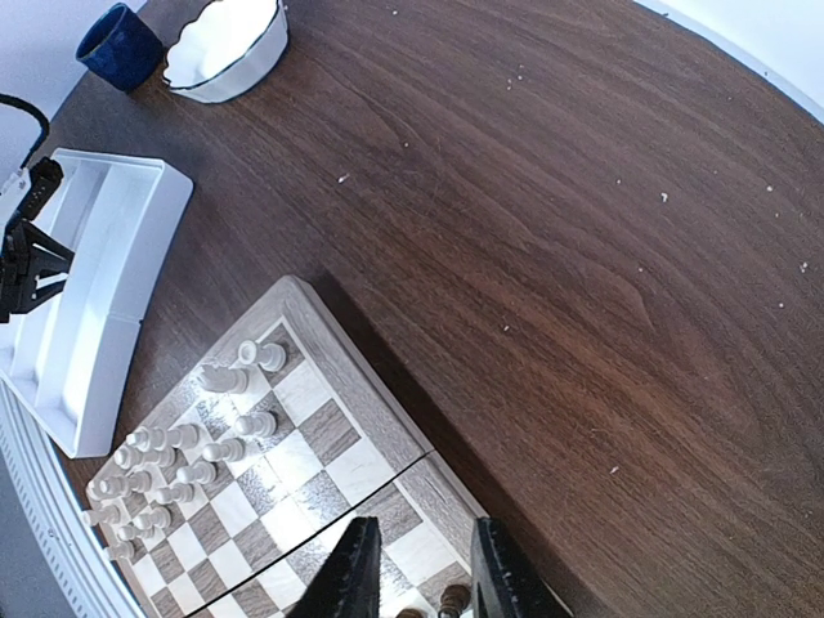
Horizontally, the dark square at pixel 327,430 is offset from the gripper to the left.
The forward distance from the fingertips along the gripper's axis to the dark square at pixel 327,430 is 13.2 centimeters.
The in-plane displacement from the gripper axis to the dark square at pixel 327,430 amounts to 5.5 centimeters left and 7.8 centimeters down.
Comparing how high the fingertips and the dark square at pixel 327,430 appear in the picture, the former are lower.
